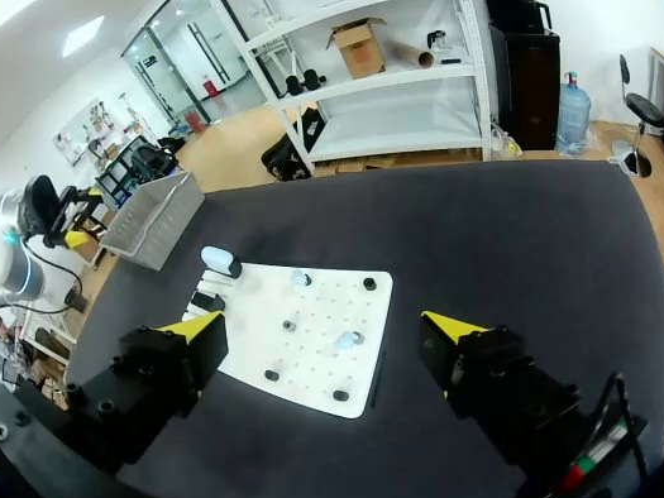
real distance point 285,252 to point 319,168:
147.3 cm
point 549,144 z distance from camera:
107.9 cm
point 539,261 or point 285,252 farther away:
Point 285,252
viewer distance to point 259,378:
26.9 cm
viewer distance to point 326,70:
149.7 cm
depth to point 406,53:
102.9 cm
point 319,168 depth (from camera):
174.5 cm
